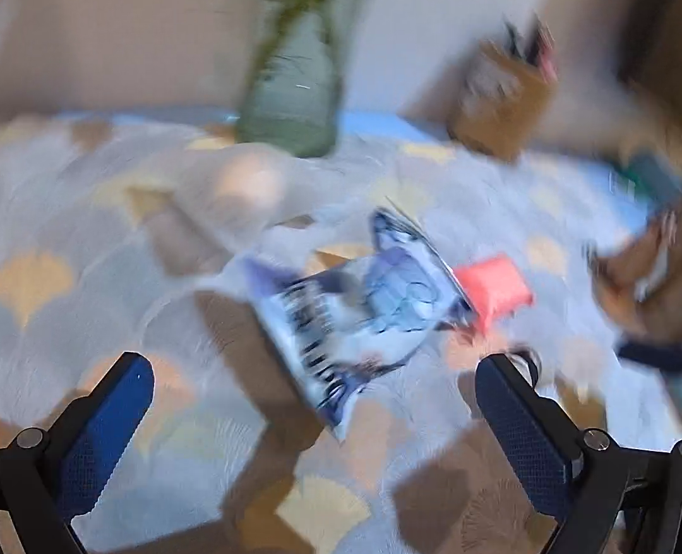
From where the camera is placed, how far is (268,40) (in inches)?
9.55

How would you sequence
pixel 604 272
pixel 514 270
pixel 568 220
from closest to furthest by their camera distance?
1. pixel 514 270
2. pixel 604 272
3. pixel 568 220

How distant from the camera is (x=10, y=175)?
0.613 feet

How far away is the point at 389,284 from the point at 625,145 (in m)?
0.764

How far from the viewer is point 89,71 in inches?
9.82

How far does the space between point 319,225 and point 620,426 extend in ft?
0.887

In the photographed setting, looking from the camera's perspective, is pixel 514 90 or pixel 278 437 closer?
pixel 278 437

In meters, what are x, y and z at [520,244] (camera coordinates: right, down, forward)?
(0.155, -0.026, 0.311)

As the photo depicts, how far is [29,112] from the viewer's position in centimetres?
24.8

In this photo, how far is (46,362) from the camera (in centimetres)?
14.3

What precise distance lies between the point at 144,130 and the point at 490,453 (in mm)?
333

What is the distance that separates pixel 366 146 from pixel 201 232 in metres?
0.180

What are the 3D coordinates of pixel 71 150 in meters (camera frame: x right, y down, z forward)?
(-0.199, -0.090, 0.226)

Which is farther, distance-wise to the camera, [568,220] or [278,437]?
[568,220]

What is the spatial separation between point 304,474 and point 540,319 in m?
0.201

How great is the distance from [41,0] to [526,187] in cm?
49.5

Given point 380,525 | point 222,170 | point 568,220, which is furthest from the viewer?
point 568,220

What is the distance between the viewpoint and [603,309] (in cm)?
29.2

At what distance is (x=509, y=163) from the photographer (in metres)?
0.391

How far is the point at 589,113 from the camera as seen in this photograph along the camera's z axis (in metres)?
0.506

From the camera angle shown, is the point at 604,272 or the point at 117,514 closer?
the point at 117,514

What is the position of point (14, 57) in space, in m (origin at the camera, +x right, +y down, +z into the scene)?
(-0.277, -0.182, 0.202)

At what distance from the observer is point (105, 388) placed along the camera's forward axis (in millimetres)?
83
